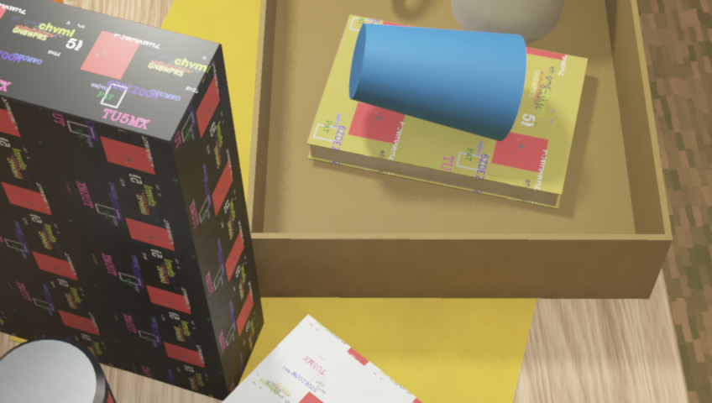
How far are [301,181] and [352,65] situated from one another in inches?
3.51

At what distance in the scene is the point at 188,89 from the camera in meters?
0.560

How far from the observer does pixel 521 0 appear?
2.916 feet

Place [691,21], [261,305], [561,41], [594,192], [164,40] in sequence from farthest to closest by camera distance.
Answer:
1. [691,21]
2. [561,41]
3. [594,192]
4. [261,305]
5. [164,40]

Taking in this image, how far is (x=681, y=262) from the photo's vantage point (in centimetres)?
156.8

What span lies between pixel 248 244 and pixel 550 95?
10.90 inches

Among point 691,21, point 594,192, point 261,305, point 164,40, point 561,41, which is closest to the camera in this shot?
point 164,40

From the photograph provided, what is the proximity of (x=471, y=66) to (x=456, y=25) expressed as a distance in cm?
14.7

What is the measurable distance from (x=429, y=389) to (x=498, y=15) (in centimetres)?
28.7

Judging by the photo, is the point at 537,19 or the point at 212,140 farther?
the point at 537,19

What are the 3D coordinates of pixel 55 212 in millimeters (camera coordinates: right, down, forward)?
(-154, 6, 637)

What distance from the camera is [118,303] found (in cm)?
70.7

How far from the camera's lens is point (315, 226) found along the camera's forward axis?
2.777ft

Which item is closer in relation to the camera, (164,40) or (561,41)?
(164,40)

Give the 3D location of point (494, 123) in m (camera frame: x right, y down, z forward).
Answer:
(0.091, -0.051, 0.817)

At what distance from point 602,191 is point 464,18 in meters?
0.172

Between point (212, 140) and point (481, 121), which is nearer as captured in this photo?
point (212, 140)

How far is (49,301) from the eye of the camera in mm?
738

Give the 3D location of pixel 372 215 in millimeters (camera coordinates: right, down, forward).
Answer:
(11, 9, 851)

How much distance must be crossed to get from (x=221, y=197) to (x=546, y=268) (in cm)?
24.2

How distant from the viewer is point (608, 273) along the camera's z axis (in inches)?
31.06

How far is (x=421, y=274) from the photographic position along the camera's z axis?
79.2cm

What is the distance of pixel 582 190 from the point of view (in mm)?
860
